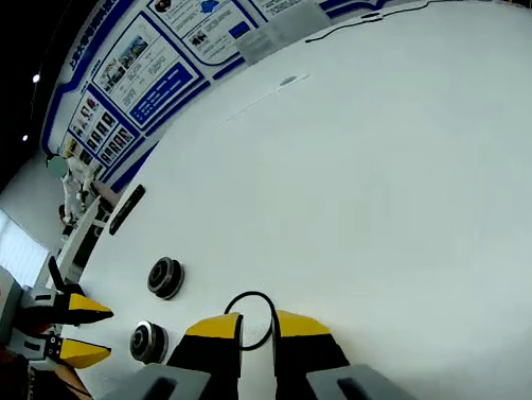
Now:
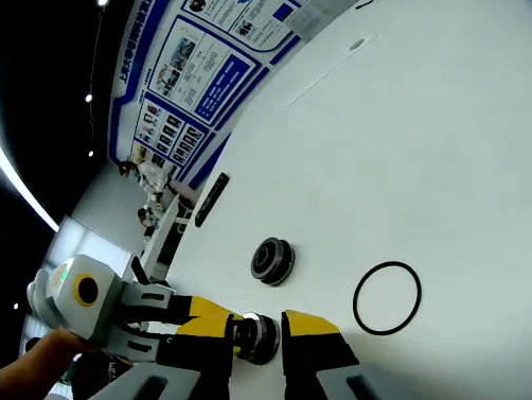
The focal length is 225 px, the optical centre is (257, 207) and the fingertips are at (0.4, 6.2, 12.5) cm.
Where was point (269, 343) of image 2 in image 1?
[158, 349]
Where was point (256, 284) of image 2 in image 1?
[151, 297]
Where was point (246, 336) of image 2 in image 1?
[139, 341]
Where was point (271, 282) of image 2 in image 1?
[163, 296]
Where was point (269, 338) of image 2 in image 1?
[158, 344]
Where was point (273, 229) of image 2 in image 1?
[174, 249]
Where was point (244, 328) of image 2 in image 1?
[138, 334]
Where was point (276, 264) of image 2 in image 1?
[166, 281]
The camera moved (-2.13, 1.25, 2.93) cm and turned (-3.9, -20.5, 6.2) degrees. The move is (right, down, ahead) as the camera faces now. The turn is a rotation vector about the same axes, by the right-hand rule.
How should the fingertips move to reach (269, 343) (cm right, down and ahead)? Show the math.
Match in image 1: (158, 349)
Lens distortion: too large to triangulate
Depth by eye: about 14.5 cm
Right of the camera: about 0.9 cm
Down from the camera: about 10.1 cm
Offset = (right, down, depth) - fingertips = (0.9, 10.1, 14.5) - (0.4, 6.2, 12.5) = (0.5, 3.9, 2.0) cm
Between the fingers? no
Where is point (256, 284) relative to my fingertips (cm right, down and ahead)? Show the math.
Match in image 1: (151, 297)
Lens distortion: too large to triangulate
Depth by eye: about 22.2 cm
Right of the camera: about -0.1 cm
Down from the camera: about 8.0 cm
Offset = (right, down, depth) - fingertips = (-0.1, 8.0, 22.2) - (0.4, 6.2, 12.5) = (-0.5, 1.8, 9.7) cm
Between the fingers? no
